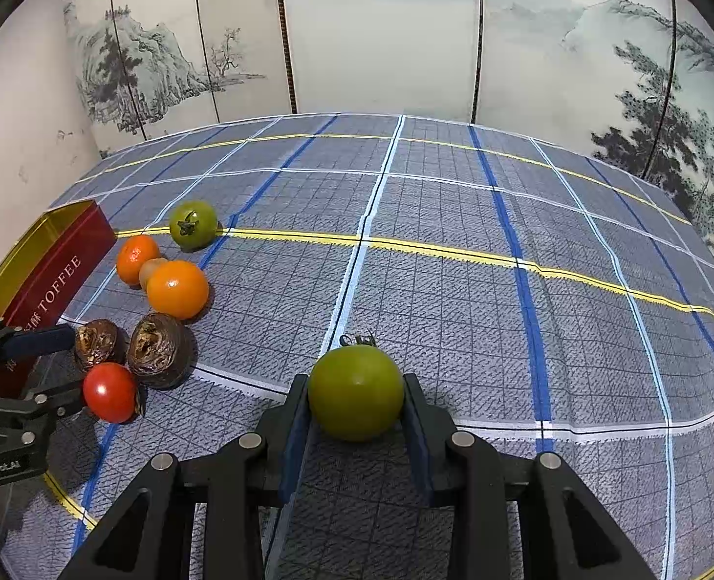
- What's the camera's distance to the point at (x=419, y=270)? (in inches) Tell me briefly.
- Approximately 6.9 in.
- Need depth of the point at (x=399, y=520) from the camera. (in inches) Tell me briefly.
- Approximately 3.4 in.
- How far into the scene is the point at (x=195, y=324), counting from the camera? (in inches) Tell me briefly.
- Roughly 6.0 in.
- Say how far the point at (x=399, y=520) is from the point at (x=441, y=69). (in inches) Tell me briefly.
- Somewhere around 32.5 in.
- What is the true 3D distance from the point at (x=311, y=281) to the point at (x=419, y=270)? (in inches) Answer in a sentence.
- My estimate is 2.5 in.
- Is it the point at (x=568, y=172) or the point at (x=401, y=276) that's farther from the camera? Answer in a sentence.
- The point at (x=568, y=172) is more distant.
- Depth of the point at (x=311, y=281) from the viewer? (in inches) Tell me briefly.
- Close to 6.8 in.
